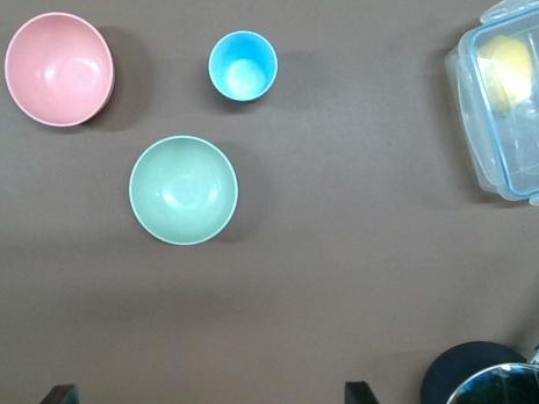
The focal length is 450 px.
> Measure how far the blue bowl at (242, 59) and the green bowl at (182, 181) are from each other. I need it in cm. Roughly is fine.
approximately 18 cm
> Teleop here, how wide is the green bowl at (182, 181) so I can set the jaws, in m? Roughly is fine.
approximately 0.14 m
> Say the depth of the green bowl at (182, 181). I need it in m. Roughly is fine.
approximately 0.60 m
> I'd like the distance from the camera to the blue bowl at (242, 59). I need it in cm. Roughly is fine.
approximately 57 cm
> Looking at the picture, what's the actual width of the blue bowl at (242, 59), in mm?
approximately 83 mm
